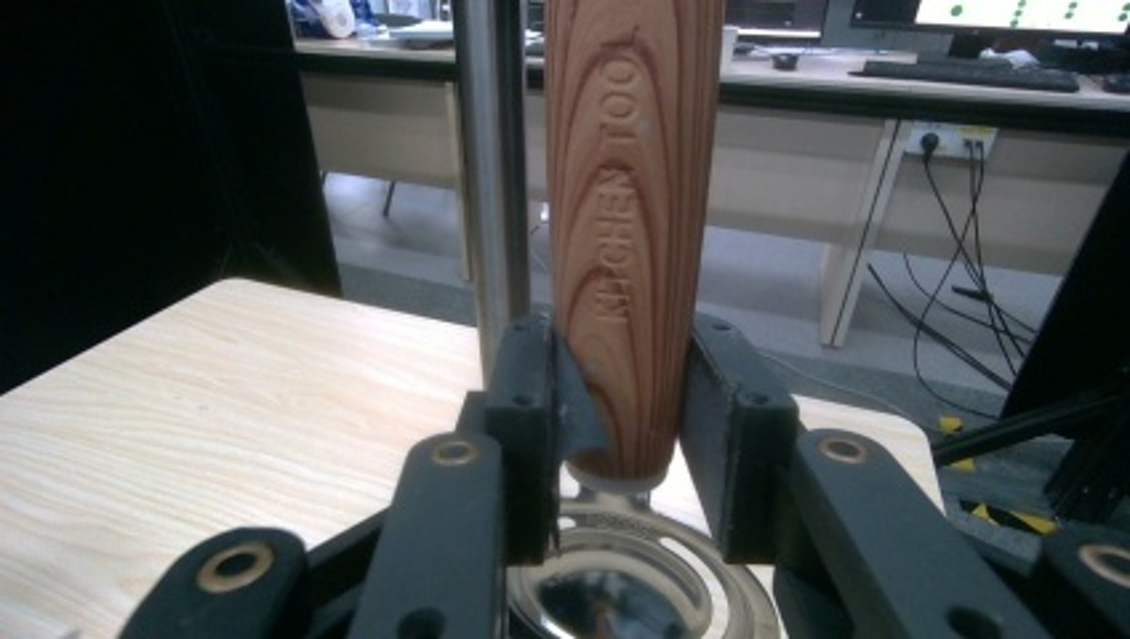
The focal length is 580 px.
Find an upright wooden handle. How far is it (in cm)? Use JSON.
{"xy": [635, 201], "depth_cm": 8.3}
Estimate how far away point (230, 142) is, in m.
1.165
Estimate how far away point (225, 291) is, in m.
0.638
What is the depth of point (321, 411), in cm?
49.0
